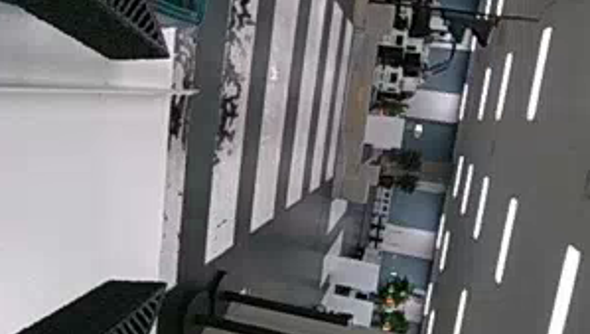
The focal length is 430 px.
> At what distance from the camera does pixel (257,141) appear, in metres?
3.18 metres
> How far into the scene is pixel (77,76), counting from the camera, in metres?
0.46 metres
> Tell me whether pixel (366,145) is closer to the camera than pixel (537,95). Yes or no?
no
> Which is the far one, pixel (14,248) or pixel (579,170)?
pixel (579,170)
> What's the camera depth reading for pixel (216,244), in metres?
2.76 metres
